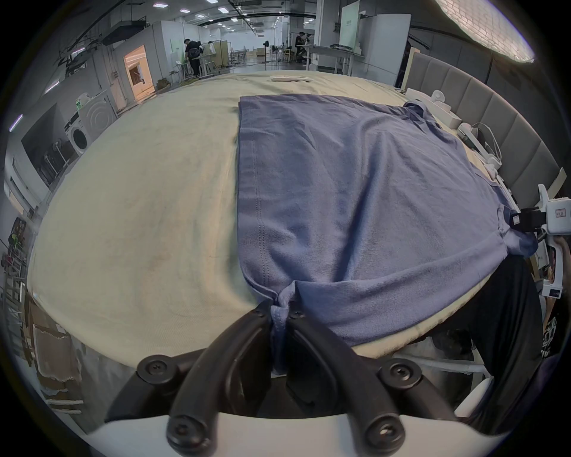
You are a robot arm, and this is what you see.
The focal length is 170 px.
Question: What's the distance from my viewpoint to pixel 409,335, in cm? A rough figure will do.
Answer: roughly 9 cm

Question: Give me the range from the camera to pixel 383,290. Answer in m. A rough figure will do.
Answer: roughly 0.11 m

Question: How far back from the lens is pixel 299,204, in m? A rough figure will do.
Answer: roughly 0.15 m

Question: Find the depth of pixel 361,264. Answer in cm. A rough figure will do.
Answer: roughly 12 cm

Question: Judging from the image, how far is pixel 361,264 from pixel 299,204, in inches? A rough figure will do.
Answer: roughly 3 in

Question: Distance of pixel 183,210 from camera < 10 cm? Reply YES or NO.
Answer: NO

